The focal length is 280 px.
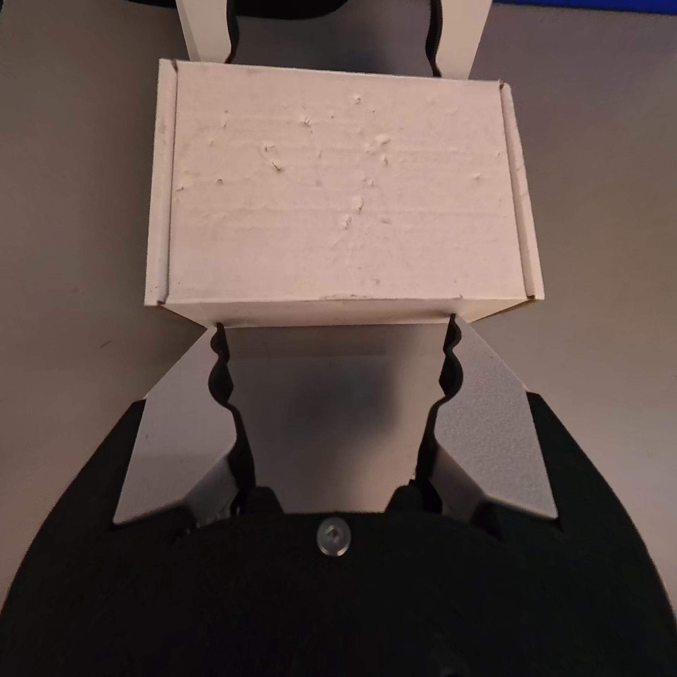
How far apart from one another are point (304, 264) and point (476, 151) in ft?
0.30

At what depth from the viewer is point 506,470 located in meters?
0.07

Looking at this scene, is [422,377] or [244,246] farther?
[422,377]

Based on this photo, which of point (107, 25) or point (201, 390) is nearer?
point (201, 390)

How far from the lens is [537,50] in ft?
0.67

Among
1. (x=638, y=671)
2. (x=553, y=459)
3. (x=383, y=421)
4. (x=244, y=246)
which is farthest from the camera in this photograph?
(x=383, y=421)

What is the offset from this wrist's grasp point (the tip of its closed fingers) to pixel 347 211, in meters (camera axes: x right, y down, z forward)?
(0.005, -0.038, -0.039)

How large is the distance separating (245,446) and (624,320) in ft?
0.78

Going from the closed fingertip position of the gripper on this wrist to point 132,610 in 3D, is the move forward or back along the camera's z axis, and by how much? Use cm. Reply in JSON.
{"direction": "back", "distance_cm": 11.1}

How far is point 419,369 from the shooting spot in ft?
0.54

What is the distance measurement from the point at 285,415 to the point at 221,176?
116mm

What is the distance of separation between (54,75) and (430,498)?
1.062 feet

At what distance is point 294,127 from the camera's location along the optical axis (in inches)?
4.64

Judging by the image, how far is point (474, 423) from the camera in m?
0.08

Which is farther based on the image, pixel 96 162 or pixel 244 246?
pixel 96 162

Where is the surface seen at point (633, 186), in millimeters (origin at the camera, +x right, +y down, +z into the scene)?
(205, -106, 198)

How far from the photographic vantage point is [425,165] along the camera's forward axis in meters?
0.12

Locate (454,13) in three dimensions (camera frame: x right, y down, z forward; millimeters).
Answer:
(48, -135, 118)

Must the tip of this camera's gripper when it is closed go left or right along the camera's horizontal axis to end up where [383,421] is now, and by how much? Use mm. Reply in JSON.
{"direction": "right", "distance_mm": 27}

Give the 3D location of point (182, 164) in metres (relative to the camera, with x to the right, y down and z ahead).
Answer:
(-0.061, -0.068, 0.111)

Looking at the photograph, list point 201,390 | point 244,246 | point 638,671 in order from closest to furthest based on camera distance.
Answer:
point 638,671, point 201,390, point 244,246

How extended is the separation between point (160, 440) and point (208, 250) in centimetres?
6.9

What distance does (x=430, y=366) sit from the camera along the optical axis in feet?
0.55

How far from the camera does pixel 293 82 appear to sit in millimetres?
121

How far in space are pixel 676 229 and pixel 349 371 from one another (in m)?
0.25

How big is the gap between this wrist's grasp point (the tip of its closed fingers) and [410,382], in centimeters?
5.9

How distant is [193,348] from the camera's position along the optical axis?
0.10 m
